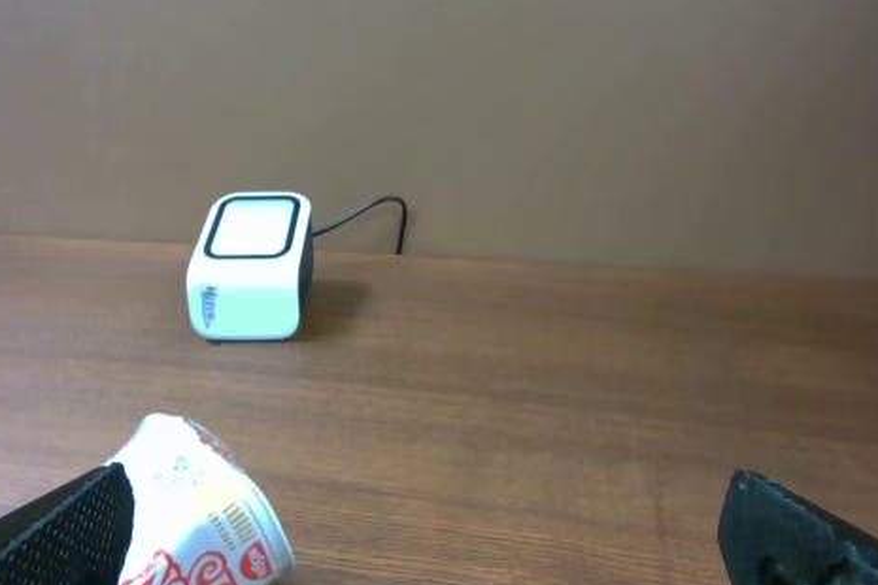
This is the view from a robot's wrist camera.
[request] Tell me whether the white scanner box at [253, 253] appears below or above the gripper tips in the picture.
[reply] above
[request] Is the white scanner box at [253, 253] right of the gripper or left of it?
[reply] left
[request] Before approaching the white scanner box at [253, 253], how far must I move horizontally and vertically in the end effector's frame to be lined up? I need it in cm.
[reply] 14.1 to the left / 11.8 down
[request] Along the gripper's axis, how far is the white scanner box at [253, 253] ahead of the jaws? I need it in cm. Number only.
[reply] 38.1
